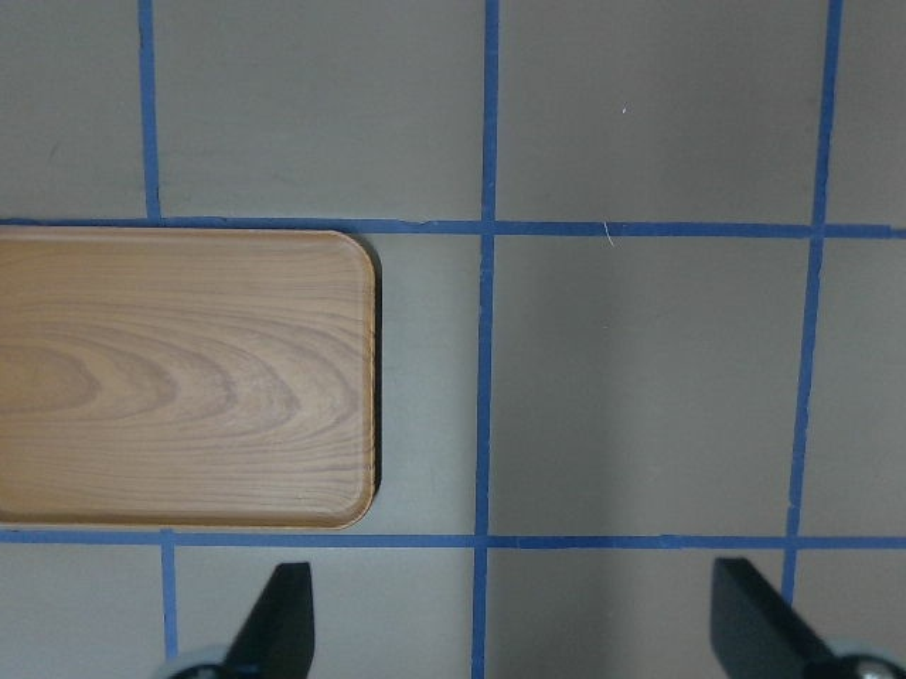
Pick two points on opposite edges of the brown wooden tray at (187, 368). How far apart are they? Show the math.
Real size ≈ 22.4 cm
Opposite edges: (185, 524), (189, 229)
Apparent size = √((189 - 185)² + (524 - 229)²) = 295 px
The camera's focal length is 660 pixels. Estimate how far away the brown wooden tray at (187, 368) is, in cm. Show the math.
Depth = focal length · real size / apparent size = 660 · 22.4 / 295 = 50.1 cm
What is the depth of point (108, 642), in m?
0.518
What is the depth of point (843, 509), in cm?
50.8
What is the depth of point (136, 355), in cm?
48.9
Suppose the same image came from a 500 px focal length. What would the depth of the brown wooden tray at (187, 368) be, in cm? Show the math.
Depth = focal length · real size / apparent size = 500 · 22.4 / 295 = 38.0 cm
